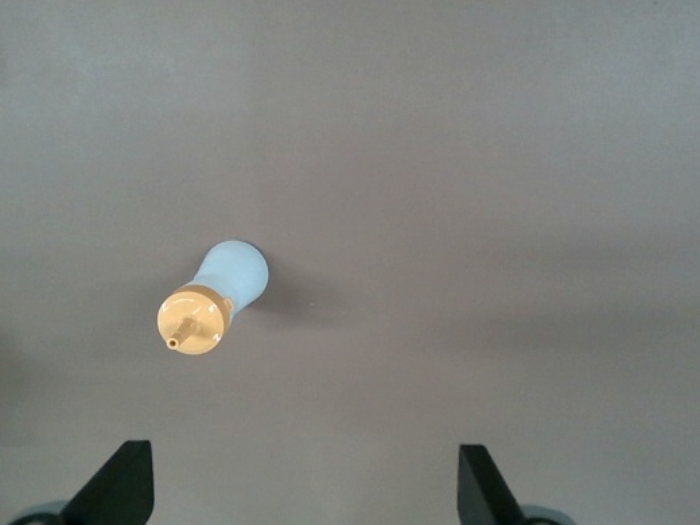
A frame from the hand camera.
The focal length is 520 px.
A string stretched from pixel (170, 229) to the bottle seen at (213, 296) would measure 17.5 cm.
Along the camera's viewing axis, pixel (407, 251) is 54.9 cm out.
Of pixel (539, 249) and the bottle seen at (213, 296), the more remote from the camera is pixel (539, 249).
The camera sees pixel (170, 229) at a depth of 54.7 cm.
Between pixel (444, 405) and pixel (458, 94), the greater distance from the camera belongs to pixel (444, 405).
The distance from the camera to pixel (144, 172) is 53.4 cm.
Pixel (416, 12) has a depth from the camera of 49.3 cm.
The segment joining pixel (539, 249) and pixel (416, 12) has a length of 26.6 cm.
